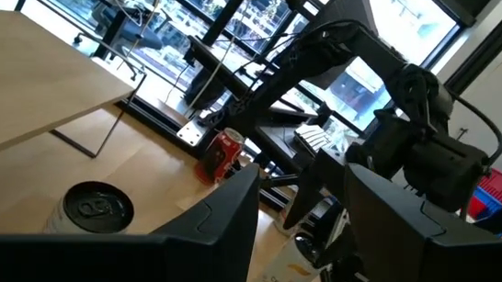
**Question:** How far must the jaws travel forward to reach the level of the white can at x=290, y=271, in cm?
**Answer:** ~20.0 centimeters.

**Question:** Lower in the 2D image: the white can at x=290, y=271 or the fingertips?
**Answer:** The white can at x=290, y=271.

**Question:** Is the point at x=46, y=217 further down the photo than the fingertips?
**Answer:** Yes.

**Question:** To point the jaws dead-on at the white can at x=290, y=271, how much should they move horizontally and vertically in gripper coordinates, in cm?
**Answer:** 1.1 centimeters right and 25.7 centimeters down.

